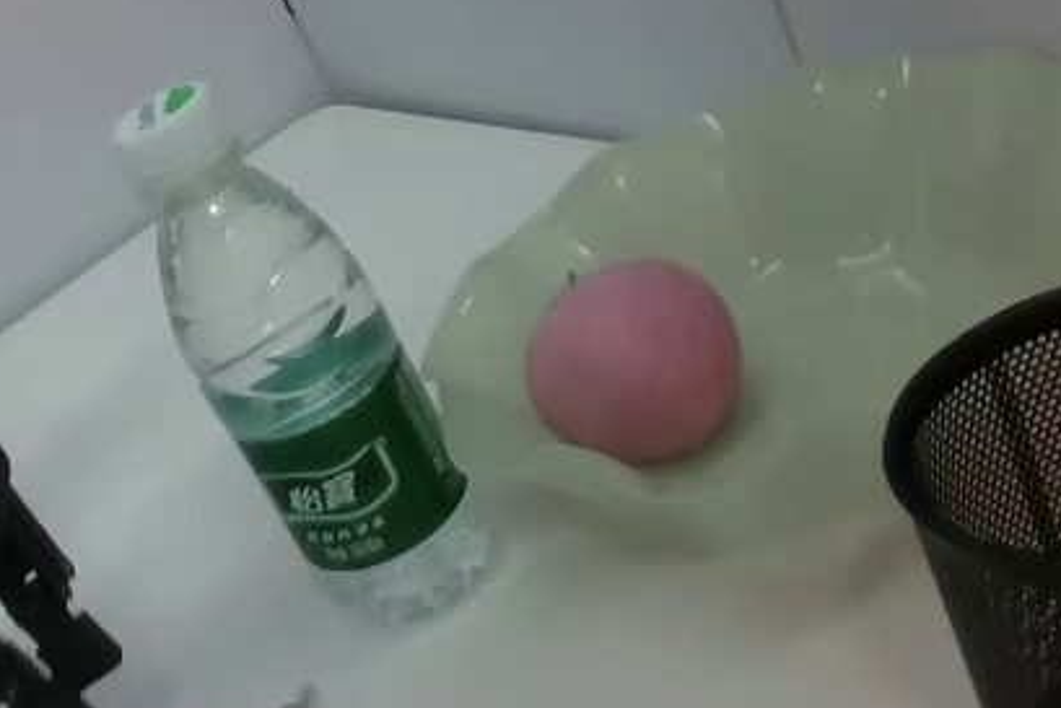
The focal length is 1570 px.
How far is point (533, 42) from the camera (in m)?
0.725
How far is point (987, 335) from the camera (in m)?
0.315
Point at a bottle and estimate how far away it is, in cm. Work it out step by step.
Position in the image: (284, 335)
Opposite edges: (158, 97), (432, 612)
Apparent size = √((432 - 158)² + (612 - 97)²) = 583 px
True size ≈ 18.0 cm
Depth = focal length · true size / apparent size = 1570 · 18.0 / 583 = 48.5 cm
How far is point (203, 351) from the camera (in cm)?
45.5
